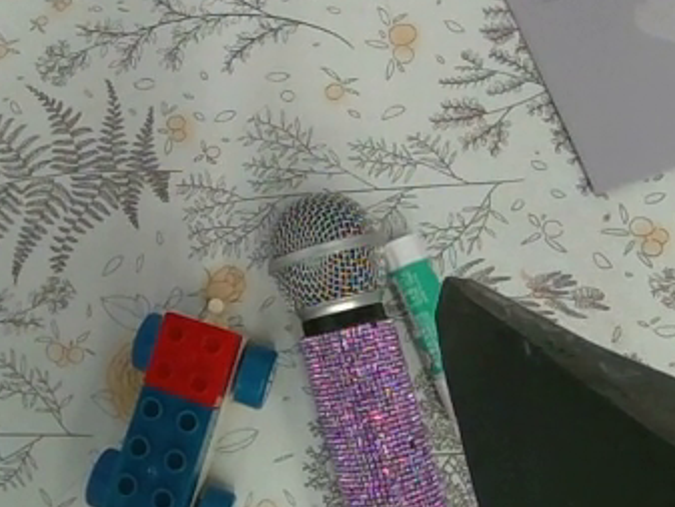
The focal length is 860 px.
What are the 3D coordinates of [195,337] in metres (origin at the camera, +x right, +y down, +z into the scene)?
(-0.059, 0.034, 0.352)

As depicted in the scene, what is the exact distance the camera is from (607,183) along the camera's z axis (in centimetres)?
40.2

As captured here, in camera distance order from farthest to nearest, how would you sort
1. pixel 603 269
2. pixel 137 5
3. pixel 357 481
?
pixel 137 5, pixel 603 269, pixel 357 481

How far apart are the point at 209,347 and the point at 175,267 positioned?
0.07 meters

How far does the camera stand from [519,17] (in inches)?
16.32

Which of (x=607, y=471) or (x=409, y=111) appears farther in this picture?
(x=409, y=111)

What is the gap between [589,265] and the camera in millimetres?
399

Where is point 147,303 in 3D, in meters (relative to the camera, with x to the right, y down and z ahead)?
(-0.091, 0.024, 0.404)

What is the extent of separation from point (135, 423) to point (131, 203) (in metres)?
0.11

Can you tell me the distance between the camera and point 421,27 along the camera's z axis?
418mm

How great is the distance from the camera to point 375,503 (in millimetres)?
349

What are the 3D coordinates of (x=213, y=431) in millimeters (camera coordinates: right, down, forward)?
(-54, 76, 370)

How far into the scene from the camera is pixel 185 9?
42.4 cm

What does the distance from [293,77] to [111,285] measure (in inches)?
5.28

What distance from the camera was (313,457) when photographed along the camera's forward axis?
1.286ft

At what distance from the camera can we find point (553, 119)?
41.0 cm

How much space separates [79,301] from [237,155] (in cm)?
10.4

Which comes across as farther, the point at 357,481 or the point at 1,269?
the point at 1,269

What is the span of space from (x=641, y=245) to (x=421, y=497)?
0.15 m

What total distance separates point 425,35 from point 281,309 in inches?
5.81

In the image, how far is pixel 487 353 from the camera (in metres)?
0.13

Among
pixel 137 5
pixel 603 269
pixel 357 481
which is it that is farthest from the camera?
pixel 137 5

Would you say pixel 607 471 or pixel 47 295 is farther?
pixel 47 295
